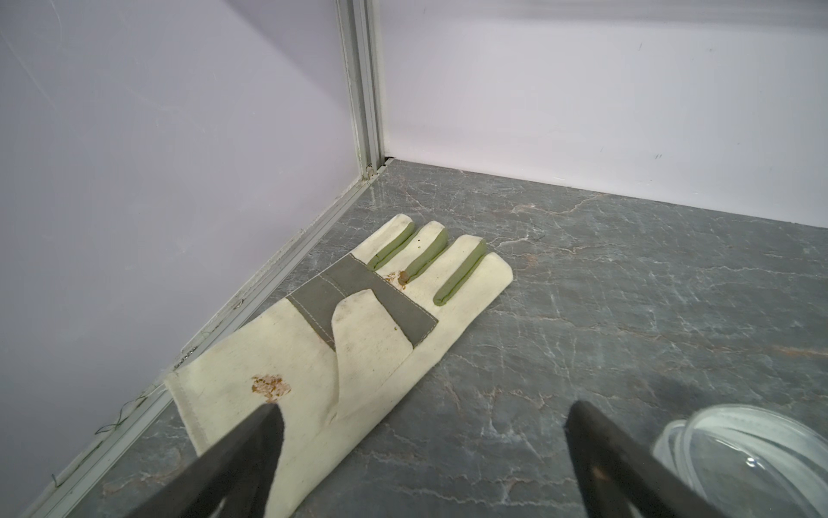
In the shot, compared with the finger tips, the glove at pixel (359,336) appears higher.
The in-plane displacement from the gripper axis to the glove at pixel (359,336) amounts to 4.5 centimetres to the left and 6.5 centimetres down.
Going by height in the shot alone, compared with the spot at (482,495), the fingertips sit higher.
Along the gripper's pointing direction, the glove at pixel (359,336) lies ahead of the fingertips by 11.0 centimetres.
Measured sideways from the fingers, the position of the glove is 4.5 centimetres to the left.
